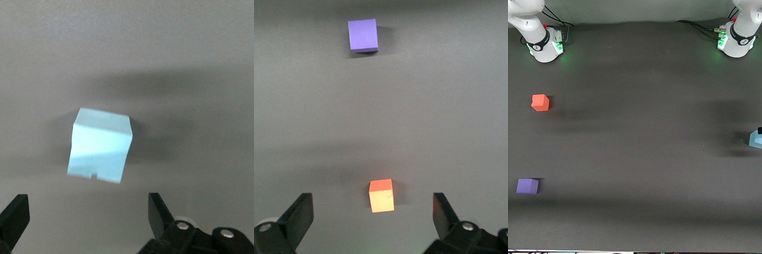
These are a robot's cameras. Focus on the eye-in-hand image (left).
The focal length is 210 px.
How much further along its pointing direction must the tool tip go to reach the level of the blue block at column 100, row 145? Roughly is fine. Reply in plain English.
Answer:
Roughly 47 mm.
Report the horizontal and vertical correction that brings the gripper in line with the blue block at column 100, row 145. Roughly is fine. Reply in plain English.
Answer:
I'd say 9 mm right and 42 mm up.
